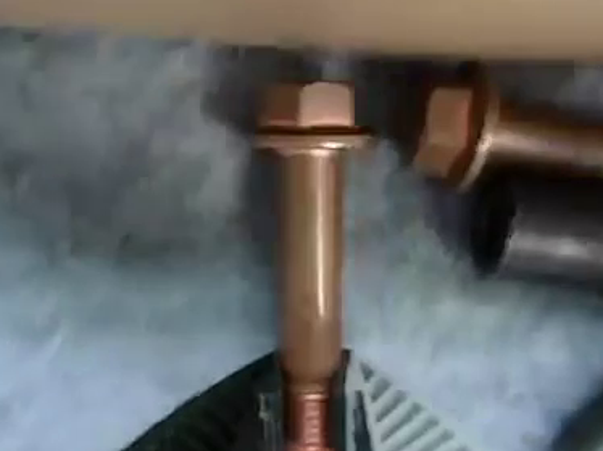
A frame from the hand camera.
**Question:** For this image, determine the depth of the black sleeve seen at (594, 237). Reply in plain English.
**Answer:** The distance between the lens and the black sleeve seen at (594, 237) is 0.105 m.

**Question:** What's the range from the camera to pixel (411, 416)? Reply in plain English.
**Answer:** The image puts pixel (411, 416) at a depth of 0.104 m.

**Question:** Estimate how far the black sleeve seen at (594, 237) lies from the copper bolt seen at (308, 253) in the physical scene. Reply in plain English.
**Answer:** Between the copper bolt seen at (308, 253) and the black sleeve seen at (594, 237), the distance is 0.042 m.

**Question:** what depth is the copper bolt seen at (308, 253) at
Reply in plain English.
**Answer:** The copper bolt seen at (308, 253) lies at roughly 0.106 m from the camera.

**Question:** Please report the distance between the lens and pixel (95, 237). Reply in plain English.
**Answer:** The camera is separated from pixel (95, 237) by 0.113 m.

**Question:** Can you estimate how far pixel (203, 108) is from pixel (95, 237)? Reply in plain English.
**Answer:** The vector from pixel (95, 237) to pixel (203, 108) has a length of 0.026 m.

